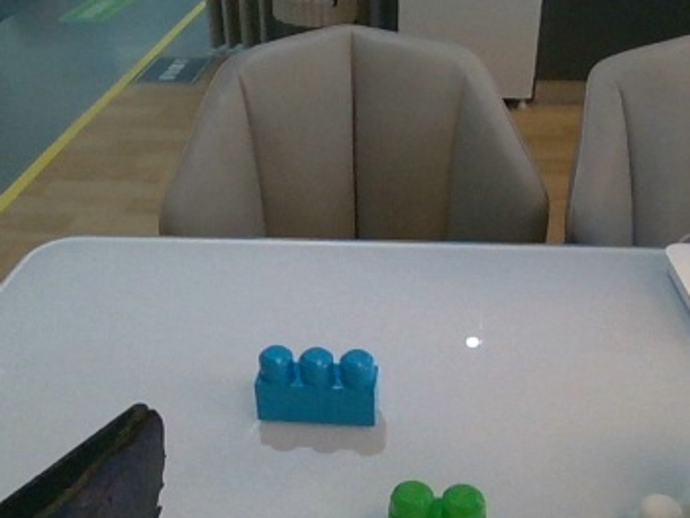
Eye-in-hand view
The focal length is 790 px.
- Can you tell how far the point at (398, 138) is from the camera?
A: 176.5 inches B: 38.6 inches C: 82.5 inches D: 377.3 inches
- B
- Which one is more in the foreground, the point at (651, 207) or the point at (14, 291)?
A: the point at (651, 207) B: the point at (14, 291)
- B
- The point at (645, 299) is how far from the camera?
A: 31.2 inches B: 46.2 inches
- A
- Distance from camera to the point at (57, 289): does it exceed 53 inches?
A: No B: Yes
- A
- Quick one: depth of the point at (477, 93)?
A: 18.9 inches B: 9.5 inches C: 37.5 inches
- C
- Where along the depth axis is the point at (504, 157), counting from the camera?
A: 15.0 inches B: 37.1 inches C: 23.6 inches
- B
